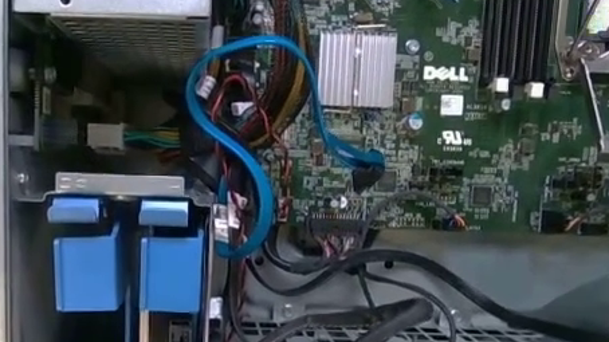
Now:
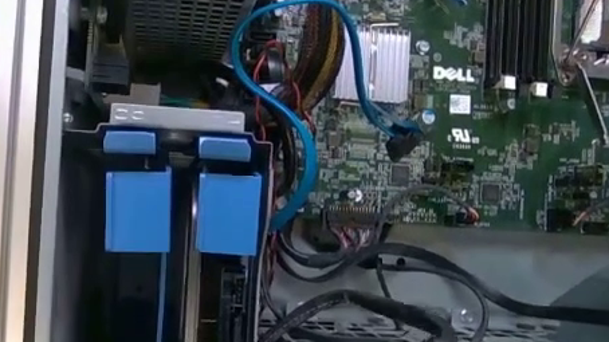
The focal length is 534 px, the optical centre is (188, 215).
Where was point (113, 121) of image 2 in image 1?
[58, 189]
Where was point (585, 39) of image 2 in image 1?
[592, 29]
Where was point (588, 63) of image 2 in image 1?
[593, 57]
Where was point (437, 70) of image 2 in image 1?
[428, 70]
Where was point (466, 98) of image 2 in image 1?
[458, 98]
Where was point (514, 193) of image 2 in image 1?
[507, 195]
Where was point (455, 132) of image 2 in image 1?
[446, 134]
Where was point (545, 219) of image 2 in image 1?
[539, 220]
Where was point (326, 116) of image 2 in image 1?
[310, 123]
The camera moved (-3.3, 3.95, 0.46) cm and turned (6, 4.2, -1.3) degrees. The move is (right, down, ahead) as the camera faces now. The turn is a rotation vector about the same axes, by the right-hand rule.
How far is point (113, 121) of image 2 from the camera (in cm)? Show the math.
Match in image 1: (58, 189)
Lens distortion: small
Without the rotation = (58, 189) rotated by (-6, -4.2, 1.3) degrees = (16, 242)
Parallax in y = 242 − 121 = 121 px
Pixels from centre = 242 − 215 = 27 px
Depth = (focal length × move down − pixels from centre × move ahead) ÷ parallax = (534 × 3.95 − 27 × 0.46) ÷ 121 = (2109.3 − 12.42) ÷ 121 = 2096.88 ÷ 121 = 17.3 cm
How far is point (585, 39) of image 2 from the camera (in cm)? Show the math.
Match in image 1: (592, 29)
Lens distortion: too large to triangulate
Depth by eye ≈ 32.4 cm
